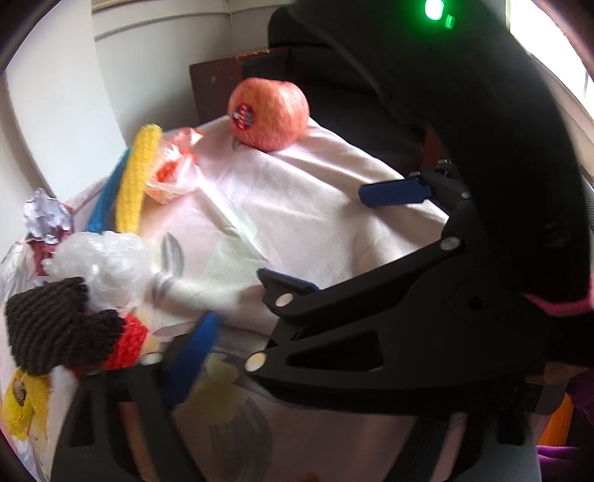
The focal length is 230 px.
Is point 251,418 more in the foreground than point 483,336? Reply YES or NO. NO
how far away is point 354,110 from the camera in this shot Around 0.640 m
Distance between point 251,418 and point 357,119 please Around 0.734 m
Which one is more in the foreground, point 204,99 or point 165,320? Point 165,320
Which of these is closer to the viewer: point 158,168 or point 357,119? Point 158,168
